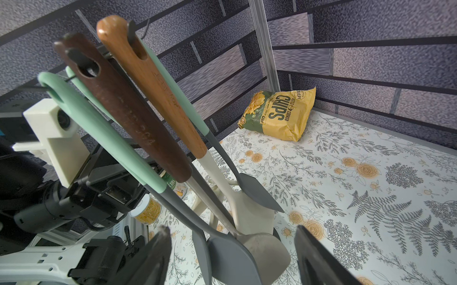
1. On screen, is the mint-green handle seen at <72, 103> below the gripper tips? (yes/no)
no
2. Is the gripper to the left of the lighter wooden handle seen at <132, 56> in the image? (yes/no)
no
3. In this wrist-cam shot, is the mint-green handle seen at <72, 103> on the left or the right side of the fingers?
left
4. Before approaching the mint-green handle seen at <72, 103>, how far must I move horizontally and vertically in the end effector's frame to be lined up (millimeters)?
left 97 / up 65
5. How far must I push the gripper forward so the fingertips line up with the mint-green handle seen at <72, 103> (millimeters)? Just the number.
33
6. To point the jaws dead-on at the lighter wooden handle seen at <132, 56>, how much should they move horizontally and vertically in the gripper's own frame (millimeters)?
left 63 / up 89
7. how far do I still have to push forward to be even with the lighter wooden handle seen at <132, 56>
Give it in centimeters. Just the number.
5.0
